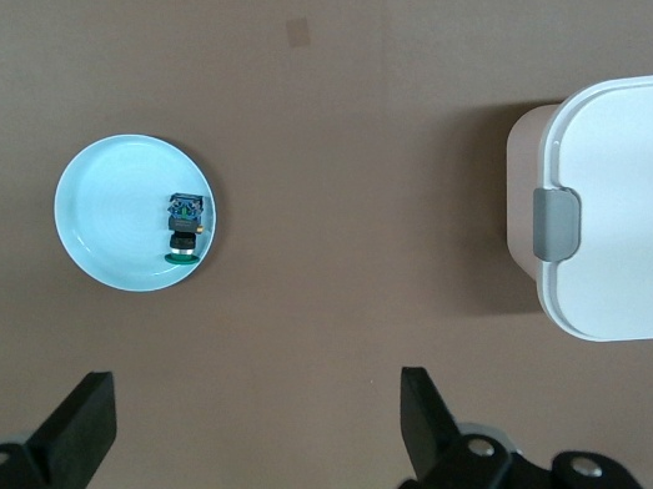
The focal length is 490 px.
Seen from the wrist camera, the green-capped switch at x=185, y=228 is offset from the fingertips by 10.9 centimeters left.
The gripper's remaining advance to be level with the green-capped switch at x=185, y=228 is 37.8 centimeters.
